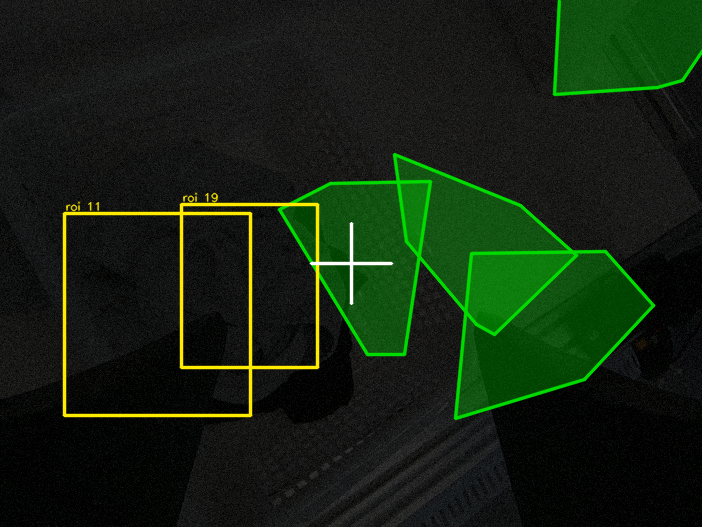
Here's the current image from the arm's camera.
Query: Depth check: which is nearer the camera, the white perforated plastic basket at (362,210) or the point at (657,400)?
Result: The point at (657,400)
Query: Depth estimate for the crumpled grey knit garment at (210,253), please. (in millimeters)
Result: 296 millimetres
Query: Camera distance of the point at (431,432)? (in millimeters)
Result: 443 millimetres
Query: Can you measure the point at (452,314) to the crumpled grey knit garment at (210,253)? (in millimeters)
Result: 204 millimetres
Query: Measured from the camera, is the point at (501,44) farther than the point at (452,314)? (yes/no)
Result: Yes
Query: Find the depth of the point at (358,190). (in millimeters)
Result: 394 millimetres
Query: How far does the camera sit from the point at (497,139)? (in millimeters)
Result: 556 millimetres
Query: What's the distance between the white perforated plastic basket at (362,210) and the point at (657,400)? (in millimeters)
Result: 338 millimetres
